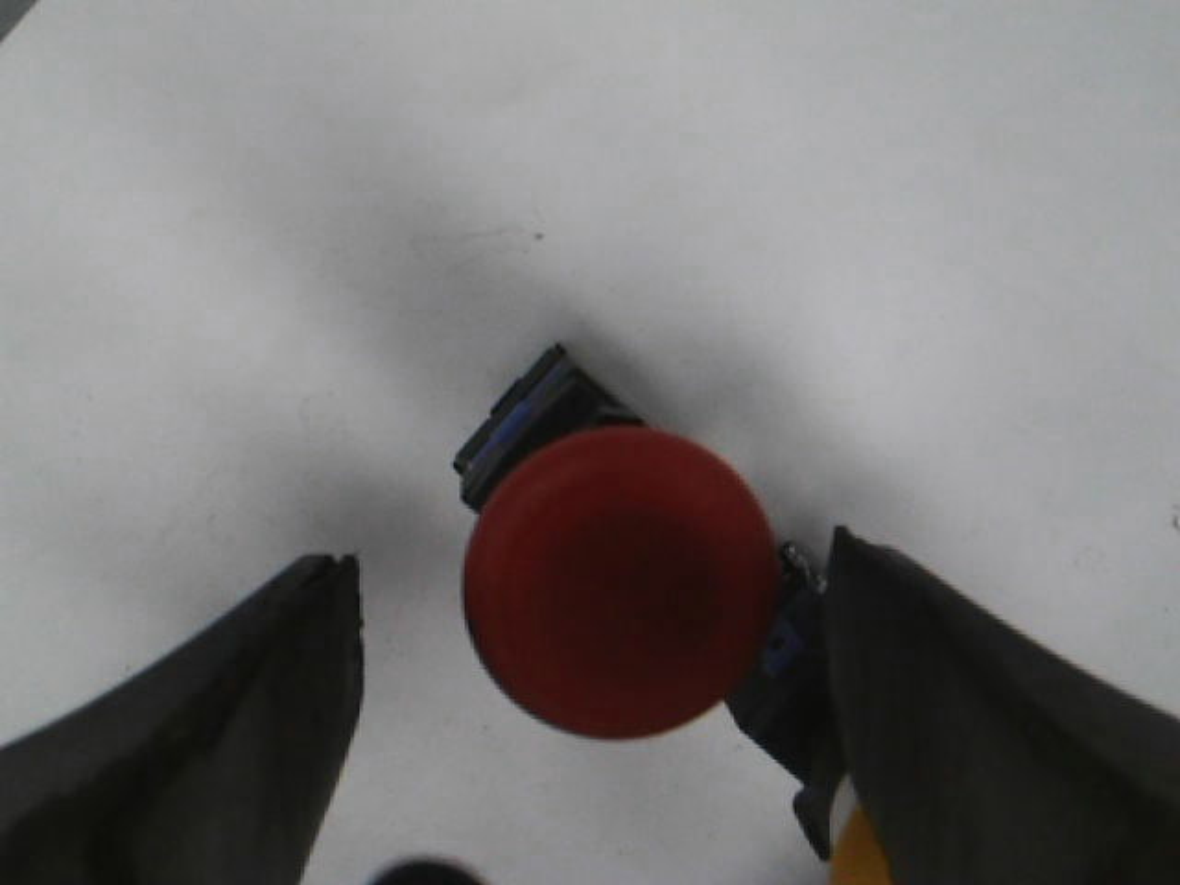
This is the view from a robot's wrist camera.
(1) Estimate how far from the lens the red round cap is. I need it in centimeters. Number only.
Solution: 10.7
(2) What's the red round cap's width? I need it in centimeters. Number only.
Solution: 3.8
